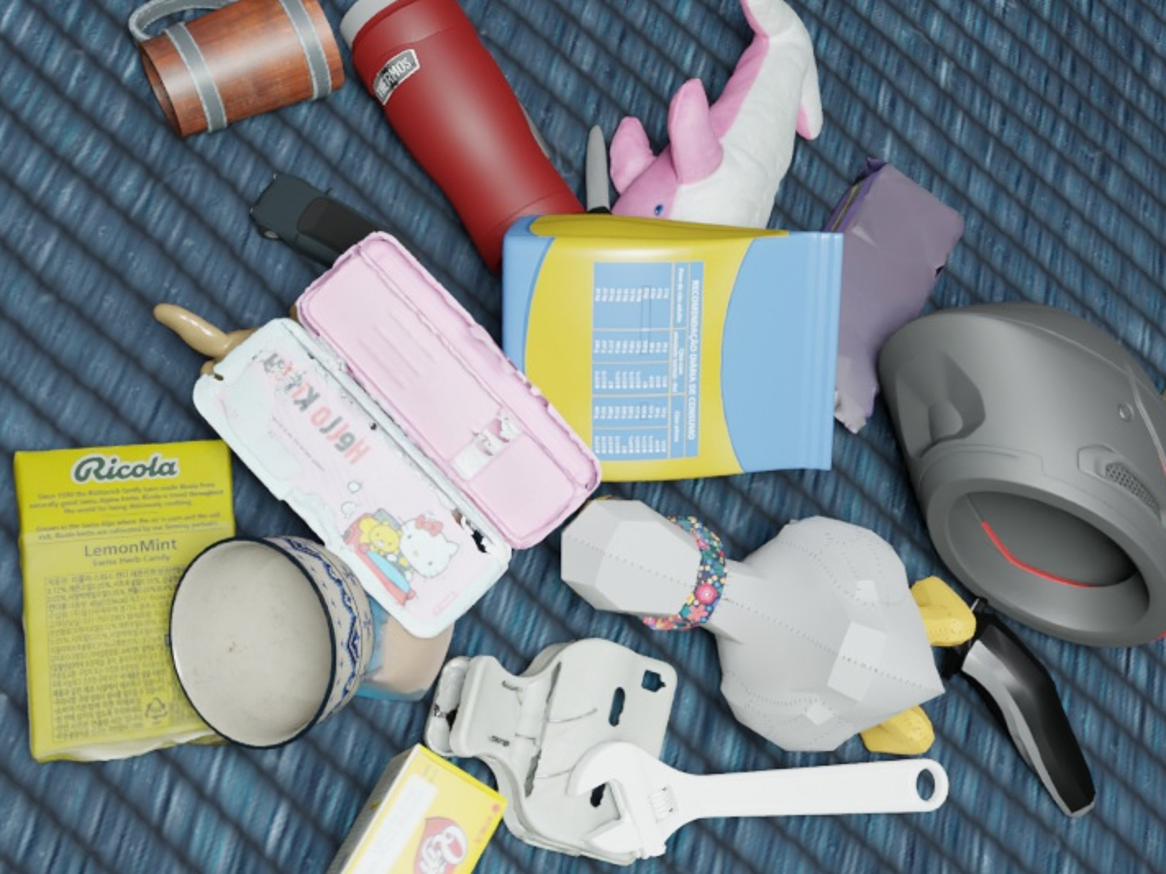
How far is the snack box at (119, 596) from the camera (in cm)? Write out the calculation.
Endpoints: (119, 445), (119, 760)
Real size ≈ 18.4 cm
Size in the image = 760 - 445 = 315 px
Focal length ≈ 1500 px
Distance = focal length * real size / size in the image = 1500 * 18.4 / 315 = 87.6 cm
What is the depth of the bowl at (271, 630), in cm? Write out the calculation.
Endpoints: (271, 537), (271, 747)
Real size ≈ 11.7 cm
Size in the image = 747 - 537 = 210 px
Distance = focal length * real size / size in the image = 1500 * 11.7 / 210 = 83.6 cm
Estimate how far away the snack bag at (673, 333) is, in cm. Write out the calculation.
Endpoints: (501, 343), (838, 343)
Real size ≈ 21.0 cm
Size in the image = 838 - 501 = 337 px
Distance = focal length * real size / size in the image = 1500 * 21.0 / 337 = 93.5 cm
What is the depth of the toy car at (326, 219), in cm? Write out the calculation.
Endpoints: (249, 213), (387, 230)
Real size ≈ 9.2 cm
Size in the image = sqrt((387 - 249)^2 + (230 - 213)^2) = 139 px
Distance = focal length * real size / size in the image = 1500 * 9.2 / 139 = 99.3 cm
